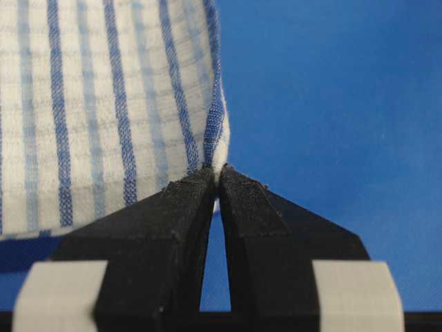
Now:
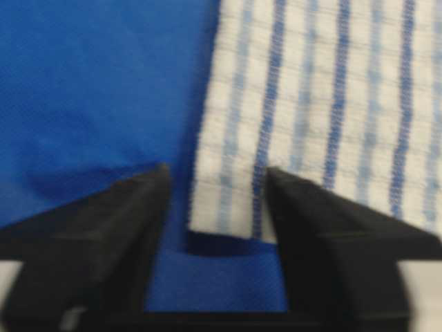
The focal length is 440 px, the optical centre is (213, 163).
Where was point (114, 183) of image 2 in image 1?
moved
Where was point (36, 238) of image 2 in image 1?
on the gripper
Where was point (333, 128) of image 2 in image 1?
[57, 124]
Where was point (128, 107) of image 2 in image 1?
out of view
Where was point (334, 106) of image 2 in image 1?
[55, 106]
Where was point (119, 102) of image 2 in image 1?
out of view
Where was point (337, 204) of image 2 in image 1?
on the gripper
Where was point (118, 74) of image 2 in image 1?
out of view
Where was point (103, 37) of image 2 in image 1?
out of view
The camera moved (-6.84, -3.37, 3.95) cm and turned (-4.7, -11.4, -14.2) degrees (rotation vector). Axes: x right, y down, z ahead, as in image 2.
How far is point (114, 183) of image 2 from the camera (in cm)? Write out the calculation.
In image 1: it moved, so can't triangulate
Depth by eye ≈ 13.9 cm
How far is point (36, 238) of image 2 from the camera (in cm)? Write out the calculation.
In image 1: it moves with the camera, so can't triangulate
Depth by eye ≈ 9.2 cm
